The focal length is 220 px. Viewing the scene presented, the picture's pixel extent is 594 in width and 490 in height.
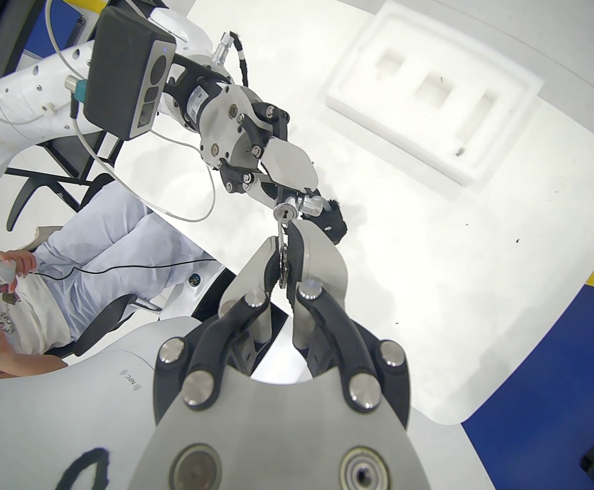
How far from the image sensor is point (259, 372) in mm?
753

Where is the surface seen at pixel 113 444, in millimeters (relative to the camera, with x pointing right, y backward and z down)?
(-207, -238, 242)

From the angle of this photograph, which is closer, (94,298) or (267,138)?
(267,138)

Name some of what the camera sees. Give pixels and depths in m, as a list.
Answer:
- keyhole (285, 213): 0.162 m

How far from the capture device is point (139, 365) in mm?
343

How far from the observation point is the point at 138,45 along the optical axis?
11.1cm

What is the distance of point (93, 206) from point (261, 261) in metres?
0.82

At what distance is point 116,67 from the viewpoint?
117 millimetres

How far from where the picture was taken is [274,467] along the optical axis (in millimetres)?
44

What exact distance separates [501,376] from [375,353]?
0.53 m

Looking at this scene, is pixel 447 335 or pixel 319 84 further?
pixel 319 84

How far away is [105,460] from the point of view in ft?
0.71

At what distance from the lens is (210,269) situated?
0.79m

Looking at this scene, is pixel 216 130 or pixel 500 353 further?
pixel 500 353

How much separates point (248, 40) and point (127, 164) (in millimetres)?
422

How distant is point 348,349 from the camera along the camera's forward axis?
66 mm

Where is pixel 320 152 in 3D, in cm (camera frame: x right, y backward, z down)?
(6.0, -44.2, -17.4)

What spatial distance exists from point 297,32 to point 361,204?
38.4cm
